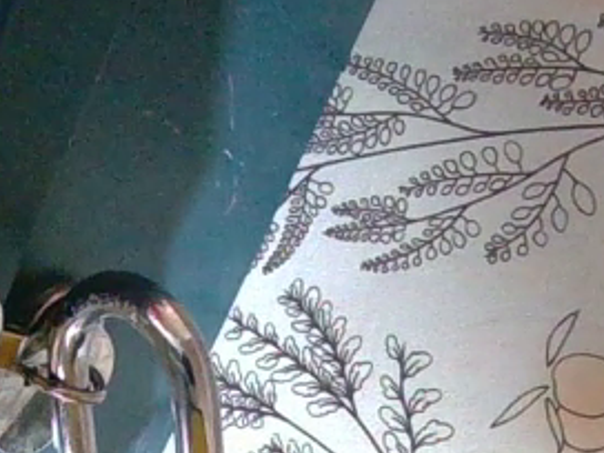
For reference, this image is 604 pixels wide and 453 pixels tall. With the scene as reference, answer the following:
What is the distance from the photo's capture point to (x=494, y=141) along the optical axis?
130mm

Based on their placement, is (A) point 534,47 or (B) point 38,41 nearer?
(B) point 38,41

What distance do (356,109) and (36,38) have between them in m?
0.074

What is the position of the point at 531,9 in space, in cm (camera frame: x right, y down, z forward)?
(3.2, -3.1, 13.1)

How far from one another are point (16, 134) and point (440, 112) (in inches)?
2.97

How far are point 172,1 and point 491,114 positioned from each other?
0.059m

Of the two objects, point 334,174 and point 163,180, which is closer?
point 163,180

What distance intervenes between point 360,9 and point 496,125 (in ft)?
0.088

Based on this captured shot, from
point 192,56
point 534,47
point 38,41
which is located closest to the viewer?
point 38,41

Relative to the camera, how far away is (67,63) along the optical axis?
7.7 centimetres

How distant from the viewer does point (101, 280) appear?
85 millimetres

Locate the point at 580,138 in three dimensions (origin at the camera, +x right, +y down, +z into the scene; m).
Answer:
(0.038, -0.012, 0.126)

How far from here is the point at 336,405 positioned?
0.134 metres

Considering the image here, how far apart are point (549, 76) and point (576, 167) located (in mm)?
14

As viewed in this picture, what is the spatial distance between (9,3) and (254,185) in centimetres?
6.4

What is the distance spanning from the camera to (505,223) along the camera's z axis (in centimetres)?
12.8

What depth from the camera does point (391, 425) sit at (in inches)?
5.14

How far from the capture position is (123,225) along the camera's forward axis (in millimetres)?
98

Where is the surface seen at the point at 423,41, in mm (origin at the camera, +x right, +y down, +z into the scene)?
(18, -28, 136)

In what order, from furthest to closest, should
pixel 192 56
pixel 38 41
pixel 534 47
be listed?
pixel 534 47
pixel 192 56
pixel 38 41

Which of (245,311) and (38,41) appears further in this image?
(245,311)

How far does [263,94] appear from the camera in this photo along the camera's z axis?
0.117m

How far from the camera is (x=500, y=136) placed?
0.427ft
